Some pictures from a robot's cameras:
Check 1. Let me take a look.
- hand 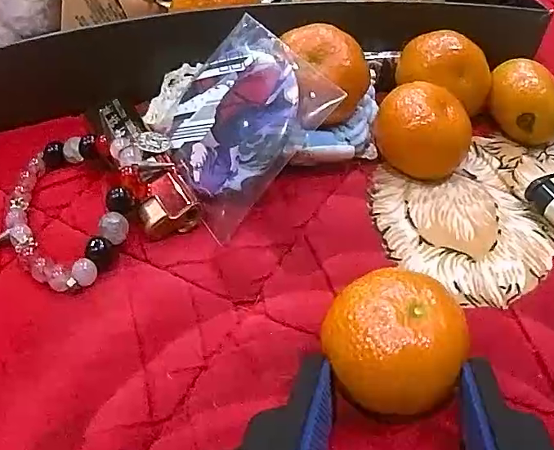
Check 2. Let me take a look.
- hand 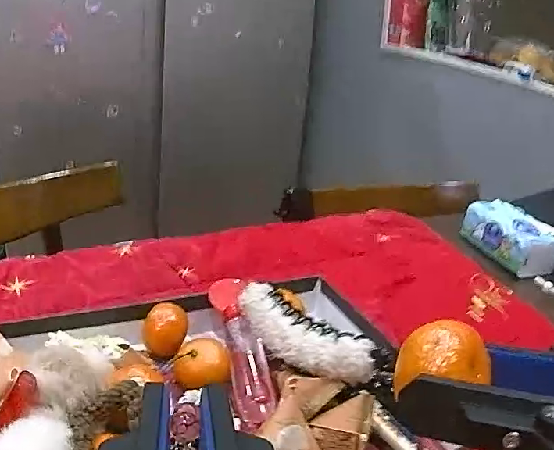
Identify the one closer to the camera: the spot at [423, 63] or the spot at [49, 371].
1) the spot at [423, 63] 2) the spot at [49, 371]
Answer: 2
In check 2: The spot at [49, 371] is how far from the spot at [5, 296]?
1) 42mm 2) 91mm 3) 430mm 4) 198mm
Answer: 4
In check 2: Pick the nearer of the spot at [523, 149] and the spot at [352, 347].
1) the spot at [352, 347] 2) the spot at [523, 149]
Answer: 1
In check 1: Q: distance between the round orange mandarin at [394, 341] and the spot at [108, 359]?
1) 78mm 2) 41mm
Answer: 1
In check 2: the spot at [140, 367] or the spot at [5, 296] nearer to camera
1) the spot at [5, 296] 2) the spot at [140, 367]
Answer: 2
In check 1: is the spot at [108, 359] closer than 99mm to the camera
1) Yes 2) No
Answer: 2
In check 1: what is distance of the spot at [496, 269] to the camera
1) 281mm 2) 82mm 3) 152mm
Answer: 3
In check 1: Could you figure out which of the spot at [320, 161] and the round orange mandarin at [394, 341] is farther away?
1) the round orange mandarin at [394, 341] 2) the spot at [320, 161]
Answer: 2
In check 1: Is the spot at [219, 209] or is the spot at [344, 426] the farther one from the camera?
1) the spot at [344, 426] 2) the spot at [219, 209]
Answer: 2
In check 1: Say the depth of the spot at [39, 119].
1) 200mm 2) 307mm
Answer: 1
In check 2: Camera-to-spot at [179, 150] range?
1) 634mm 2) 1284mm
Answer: 2
